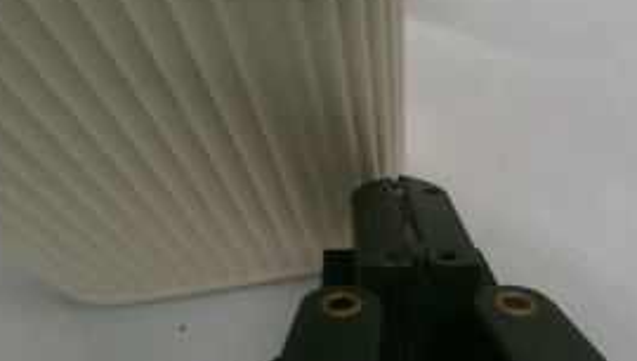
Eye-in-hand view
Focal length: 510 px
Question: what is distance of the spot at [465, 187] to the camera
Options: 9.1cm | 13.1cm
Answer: 13.1cm

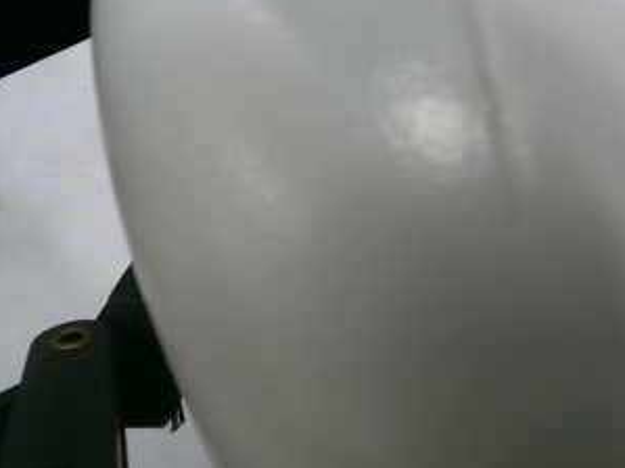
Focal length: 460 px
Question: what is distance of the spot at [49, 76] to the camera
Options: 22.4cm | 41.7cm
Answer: 41.7cm

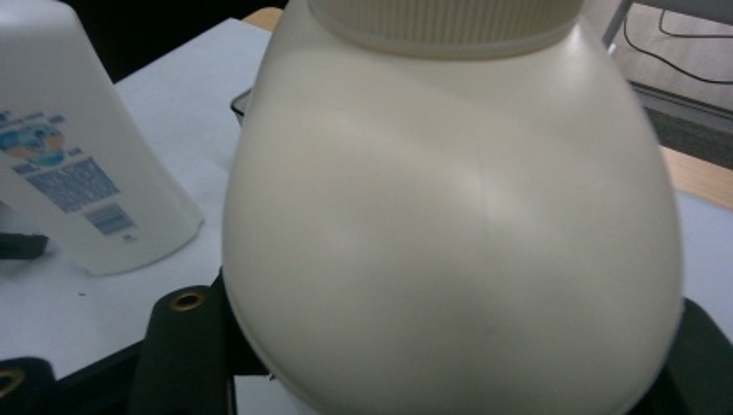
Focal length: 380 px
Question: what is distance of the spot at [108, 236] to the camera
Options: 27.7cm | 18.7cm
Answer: 27.7cm

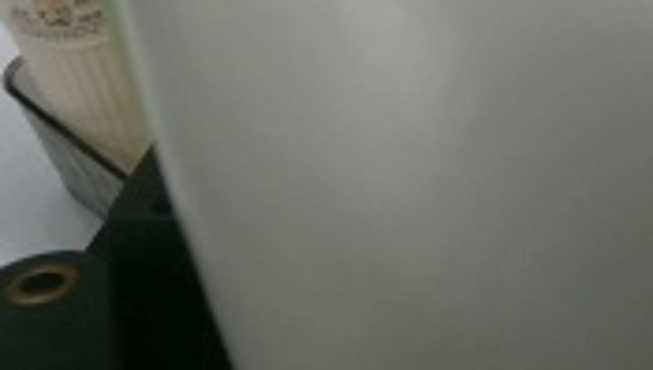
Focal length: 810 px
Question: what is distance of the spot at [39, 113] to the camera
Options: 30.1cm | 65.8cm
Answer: 30.1cm

